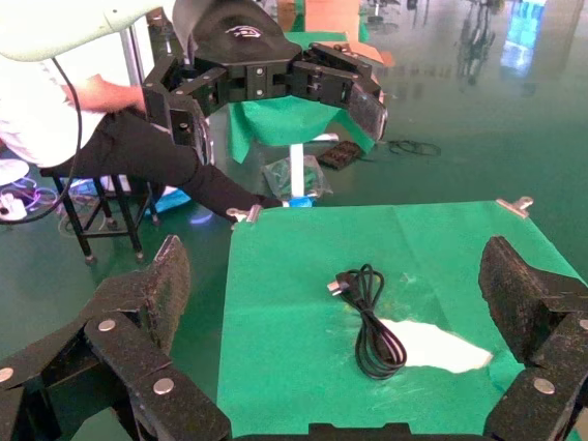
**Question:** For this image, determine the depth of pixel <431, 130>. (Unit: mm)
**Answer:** Looks like 2619 millimetres.

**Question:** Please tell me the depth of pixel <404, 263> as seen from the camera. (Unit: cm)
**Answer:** Maybe 77.4 centimetres.

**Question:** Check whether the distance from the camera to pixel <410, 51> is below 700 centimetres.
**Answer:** yep

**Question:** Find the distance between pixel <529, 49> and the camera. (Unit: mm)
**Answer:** That's 3823 millimetres.

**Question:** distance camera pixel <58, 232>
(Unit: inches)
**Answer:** That's 80.6 inches.

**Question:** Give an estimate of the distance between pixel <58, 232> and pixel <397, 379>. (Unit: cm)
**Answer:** approx 189.6 centimetres

